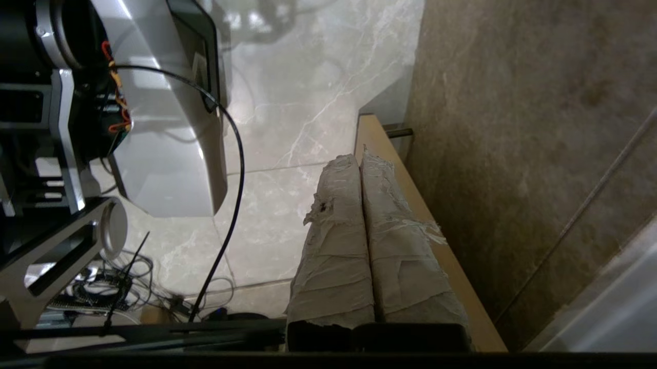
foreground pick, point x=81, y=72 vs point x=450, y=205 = Point x=81, y=72
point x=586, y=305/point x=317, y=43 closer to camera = Point x=586, y=305
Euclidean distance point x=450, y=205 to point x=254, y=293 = 0.871 m
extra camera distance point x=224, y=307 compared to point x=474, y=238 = 0.611 m
